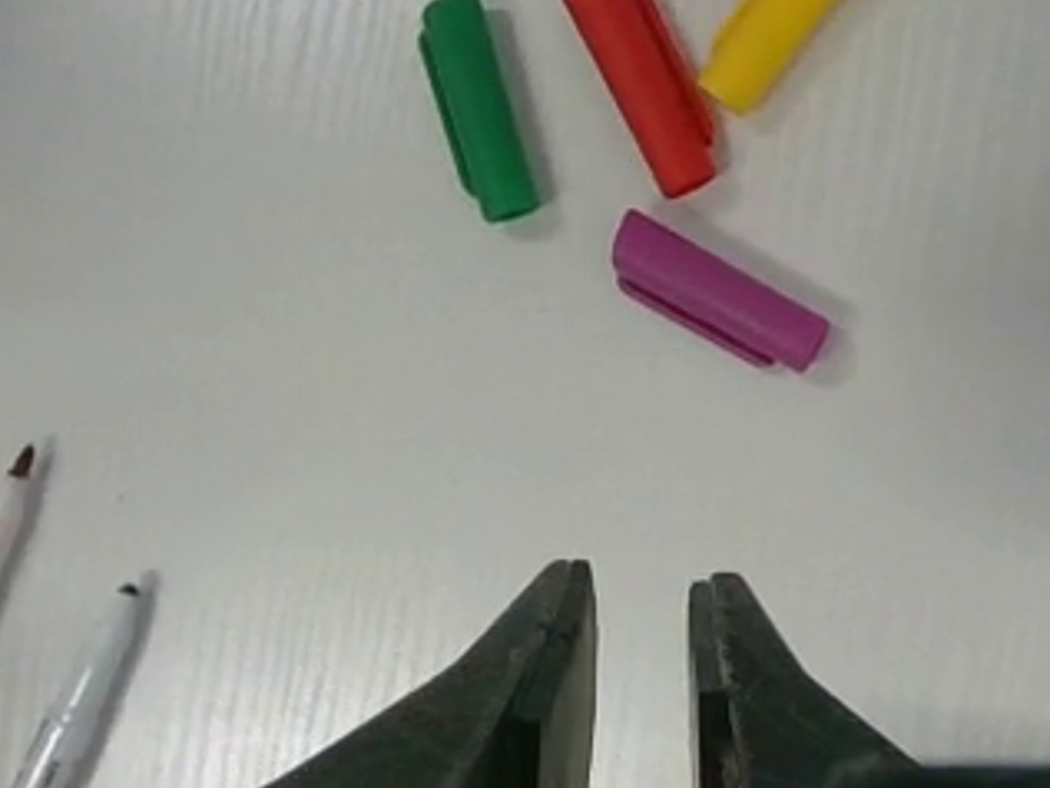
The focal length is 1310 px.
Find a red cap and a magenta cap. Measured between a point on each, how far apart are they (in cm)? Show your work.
Red cap: pixel (621, 24), depth ≈ 23.1 cm
Magenta cap: pixel (687, 283), depth ≈ 23.1 cm
Offset in the image plane ≈ 4.7 cm
Depth offset = 23.1 - 23.1 = 0.0 cm
Straight-line distance = √(offset in the image plane² + depth offset²) = √(4.7² + 0.0²) = 4.7 cm
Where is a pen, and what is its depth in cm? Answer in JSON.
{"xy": [77, 723], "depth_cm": 26.6}
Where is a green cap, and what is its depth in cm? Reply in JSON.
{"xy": [458, 51], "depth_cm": 23.5}
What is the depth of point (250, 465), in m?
0.257
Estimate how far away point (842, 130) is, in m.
0.234
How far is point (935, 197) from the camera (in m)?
0.231
